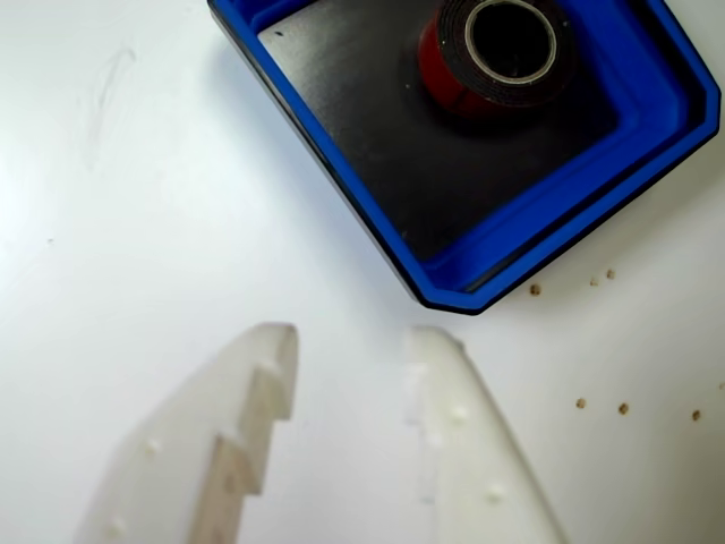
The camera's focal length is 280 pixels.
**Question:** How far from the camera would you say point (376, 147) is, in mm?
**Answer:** Around 157 millimetres.

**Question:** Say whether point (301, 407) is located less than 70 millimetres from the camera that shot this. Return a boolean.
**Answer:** False

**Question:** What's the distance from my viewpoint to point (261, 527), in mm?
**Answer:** 143 millimetres or so.

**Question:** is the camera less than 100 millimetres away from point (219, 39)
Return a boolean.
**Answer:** False

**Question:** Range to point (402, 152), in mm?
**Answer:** 156 millimetres or so.

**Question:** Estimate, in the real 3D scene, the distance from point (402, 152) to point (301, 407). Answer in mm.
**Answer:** Somewhere around 149 millimetres.

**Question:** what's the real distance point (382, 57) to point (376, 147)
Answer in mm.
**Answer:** Straight line: 54 millimetres.

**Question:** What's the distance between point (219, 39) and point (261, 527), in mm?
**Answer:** I get 267 millimetres.

